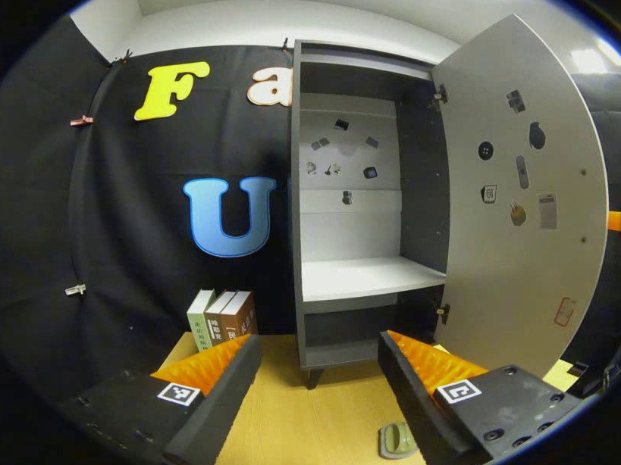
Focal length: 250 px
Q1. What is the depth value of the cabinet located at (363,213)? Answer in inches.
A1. 29.5 inches

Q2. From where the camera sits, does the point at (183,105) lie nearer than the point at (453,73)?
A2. No

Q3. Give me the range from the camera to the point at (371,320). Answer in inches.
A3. 26.0 inches

